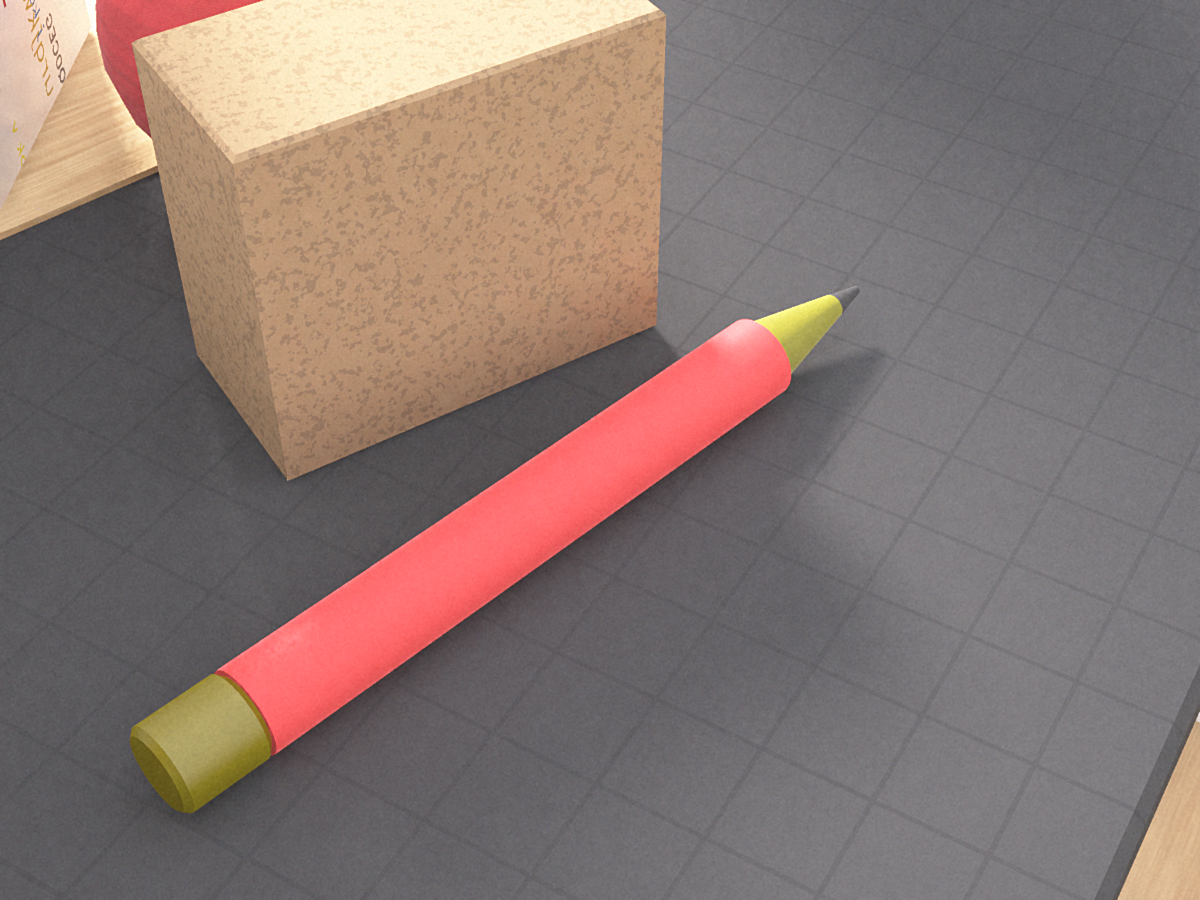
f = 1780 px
> What's the depth to the marker at pixel (x=467, y=559)?
(A) 10.2 in
(B) 6.8 in
A
> Give me the depth of the box at pixel (x=405, y=201).
(A) 19.3 in
(B) 10.4 in
B
> Guess how far the point at (x=493, y=731) is from the lens.
(A) 45.4 in
(B) 21.2 in
(C) 97.2 in
(D) 9.9 in
D
> Am I right that the point at (x=599, y=102) is closer to the camera than the point at (x=151, y=868), or not?
(A) Yes
(B) No
B
